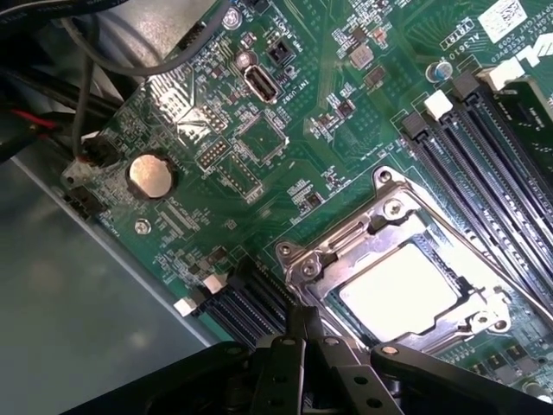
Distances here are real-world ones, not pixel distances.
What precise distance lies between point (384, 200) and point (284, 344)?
0.242ft

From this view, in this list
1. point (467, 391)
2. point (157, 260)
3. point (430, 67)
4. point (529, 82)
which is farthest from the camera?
point (157, 260)

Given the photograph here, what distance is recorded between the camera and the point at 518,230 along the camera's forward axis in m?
0.144

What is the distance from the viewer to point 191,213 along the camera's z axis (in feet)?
0.530

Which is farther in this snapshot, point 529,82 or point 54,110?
point 54,110

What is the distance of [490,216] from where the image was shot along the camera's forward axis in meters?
0.144

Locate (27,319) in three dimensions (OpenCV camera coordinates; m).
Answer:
(-0.136, 0.059, 0.183)

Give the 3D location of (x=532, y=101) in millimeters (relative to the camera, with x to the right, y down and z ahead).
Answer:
(79, -34, 104)

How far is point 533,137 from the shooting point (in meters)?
0.119

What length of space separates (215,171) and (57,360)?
5.77 inches

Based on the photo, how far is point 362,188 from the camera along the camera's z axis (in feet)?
0.488

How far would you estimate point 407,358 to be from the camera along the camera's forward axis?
0.095 m

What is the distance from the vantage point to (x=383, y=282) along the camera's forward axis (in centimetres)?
15.4

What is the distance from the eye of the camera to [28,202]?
158mm

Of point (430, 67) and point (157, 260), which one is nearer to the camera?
point (430, 67)

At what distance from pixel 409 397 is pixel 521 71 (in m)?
0.123

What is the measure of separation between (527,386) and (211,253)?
175mm

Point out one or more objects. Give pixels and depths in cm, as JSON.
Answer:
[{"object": "motherboard", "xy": [286, 138], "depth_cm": 14.5}, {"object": "cpu", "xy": [399, 289], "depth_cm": 15.4}]
